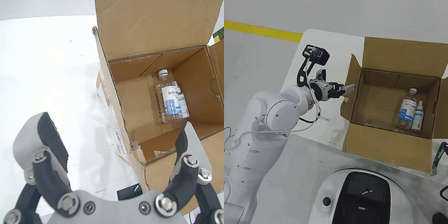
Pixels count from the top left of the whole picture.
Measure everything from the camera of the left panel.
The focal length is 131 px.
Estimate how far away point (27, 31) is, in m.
0.381
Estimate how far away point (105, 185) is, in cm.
40.9
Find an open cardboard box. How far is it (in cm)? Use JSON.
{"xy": [156, 25], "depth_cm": 26.0}
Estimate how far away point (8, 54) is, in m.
0.364
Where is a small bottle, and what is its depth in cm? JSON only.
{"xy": [182, 104], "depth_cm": 45.3}
